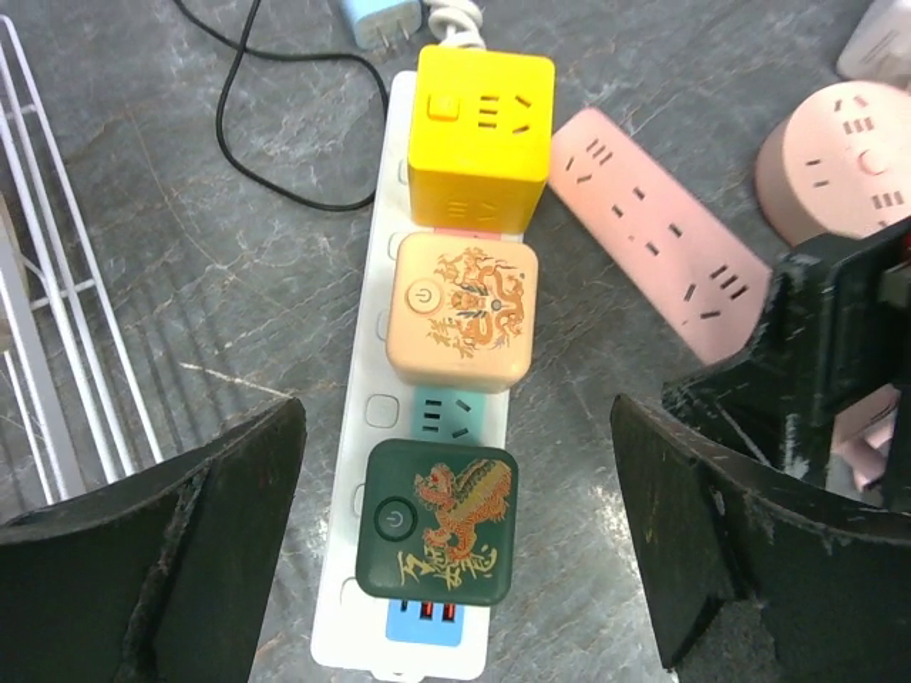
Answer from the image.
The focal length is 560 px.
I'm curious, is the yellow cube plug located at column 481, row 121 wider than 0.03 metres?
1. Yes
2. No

1.

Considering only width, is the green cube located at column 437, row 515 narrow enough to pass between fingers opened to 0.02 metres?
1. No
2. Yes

1.

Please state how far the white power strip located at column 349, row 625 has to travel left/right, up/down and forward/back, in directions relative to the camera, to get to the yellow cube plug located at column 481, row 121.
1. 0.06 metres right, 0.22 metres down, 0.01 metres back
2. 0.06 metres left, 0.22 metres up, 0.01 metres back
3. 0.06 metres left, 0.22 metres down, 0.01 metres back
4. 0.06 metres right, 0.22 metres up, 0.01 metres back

4.

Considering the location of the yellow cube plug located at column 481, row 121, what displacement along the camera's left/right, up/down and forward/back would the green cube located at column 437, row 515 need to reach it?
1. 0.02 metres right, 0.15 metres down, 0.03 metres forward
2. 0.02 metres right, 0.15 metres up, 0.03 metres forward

2.

